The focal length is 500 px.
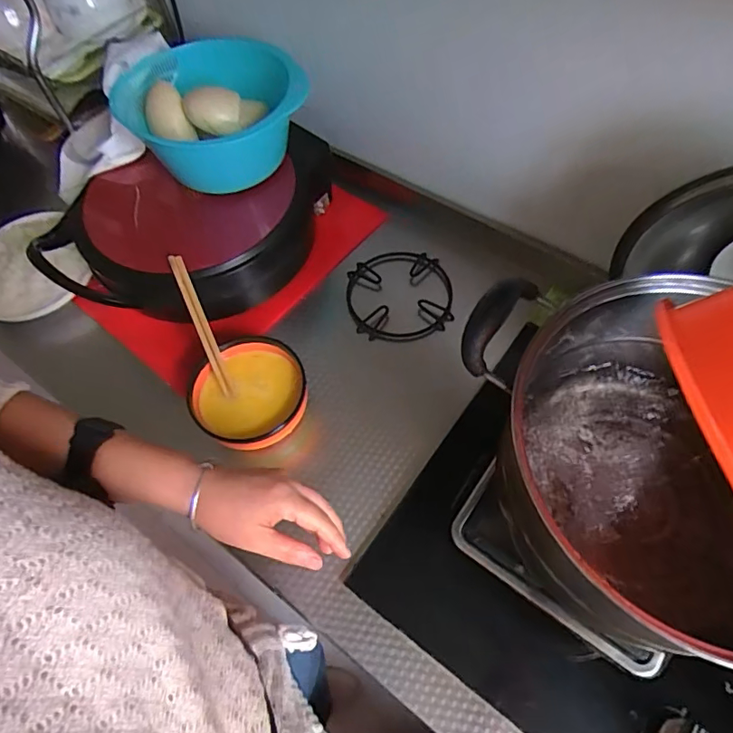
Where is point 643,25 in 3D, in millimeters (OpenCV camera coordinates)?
(237, -291, 430)

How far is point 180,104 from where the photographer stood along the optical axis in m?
0.632

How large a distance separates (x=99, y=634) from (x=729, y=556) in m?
0.495

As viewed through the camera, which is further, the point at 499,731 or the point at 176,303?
the point at 176,303

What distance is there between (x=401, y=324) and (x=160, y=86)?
17.08 inches

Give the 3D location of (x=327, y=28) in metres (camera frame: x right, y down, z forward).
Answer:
(-0.057, -0.489, 0.729)

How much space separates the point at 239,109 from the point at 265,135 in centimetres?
9.2

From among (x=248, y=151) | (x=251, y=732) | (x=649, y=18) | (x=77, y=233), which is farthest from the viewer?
(x=77, y=233)

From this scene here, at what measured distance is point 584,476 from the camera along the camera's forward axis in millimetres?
487

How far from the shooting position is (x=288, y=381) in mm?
625

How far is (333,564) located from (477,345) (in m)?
0.310

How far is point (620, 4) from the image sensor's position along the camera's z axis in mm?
419

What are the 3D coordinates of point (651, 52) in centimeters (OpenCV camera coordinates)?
(25.7, -28.4, 45.5)

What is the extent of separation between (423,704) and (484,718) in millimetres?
59

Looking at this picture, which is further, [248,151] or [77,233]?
[77,233]

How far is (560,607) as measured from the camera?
0.511m

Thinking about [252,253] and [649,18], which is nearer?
[649,18]

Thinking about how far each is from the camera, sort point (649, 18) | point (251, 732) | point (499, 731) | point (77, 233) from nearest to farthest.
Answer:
point (251, 732) → point (649, 18) → point (499, 731) → point (77, 233)

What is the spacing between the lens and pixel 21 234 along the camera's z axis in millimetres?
783

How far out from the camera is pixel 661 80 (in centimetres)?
48.0

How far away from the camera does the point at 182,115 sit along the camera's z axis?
64.1 centimetres

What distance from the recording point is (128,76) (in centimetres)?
66.3

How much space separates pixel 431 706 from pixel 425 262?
0.544 meters
